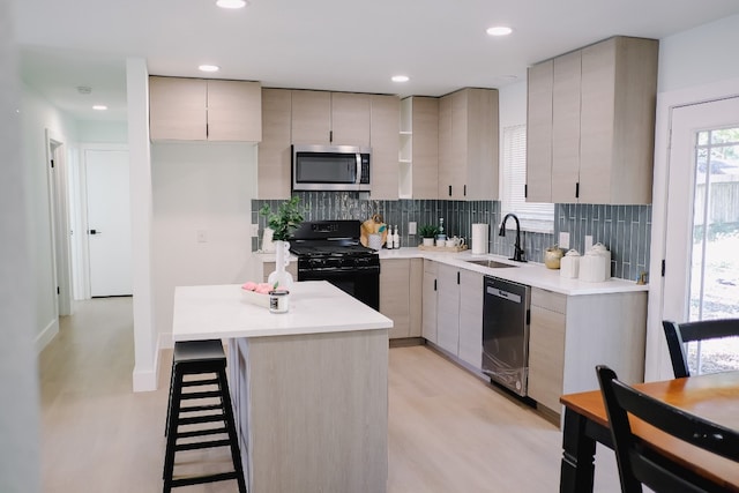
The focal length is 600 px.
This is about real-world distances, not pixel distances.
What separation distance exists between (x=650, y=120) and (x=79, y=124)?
7.16 metres

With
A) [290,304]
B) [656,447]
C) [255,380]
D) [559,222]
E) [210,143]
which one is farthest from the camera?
[210,143]

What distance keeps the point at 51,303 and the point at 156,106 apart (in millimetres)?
2559

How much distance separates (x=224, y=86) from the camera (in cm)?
501

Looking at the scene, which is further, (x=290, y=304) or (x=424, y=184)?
(x=424, y=184)

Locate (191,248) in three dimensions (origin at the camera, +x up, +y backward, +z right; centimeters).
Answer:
(-2, -565, -167)

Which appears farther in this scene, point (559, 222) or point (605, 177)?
point (559, 222)

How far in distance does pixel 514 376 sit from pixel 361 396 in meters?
1.70

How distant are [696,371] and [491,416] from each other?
4.11 ft

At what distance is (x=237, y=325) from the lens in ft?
8.77

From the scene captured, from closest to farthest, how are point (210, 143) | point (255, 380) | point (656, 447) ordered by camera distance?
1. point (656, 447)
2. point (255, 380)
3. point (210, 143)

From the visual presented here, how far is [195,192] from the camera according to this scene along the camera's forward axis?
5633 millimetres

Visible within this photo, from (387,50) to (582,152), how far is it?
1451mm

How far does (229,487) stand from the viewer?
3014mm

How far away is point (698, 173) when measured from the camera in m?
3.44

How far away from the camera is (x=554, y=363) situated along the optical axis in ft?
12.2

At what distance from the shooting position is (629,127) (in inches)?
145

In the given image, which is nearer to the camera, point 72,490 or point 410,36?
point 72,490

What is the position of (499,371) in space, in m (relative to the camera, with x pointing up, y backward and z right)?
(-0.90, -4.35, 0.93)

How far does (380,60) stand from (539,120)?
1.22 meters

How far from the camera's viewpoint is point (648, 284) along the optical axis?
12.3ft

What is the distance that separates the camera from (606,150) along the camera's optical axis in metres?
3.70

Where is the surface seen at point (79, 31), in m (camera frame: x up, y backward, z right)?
(1.28, -3.60, -1.73)
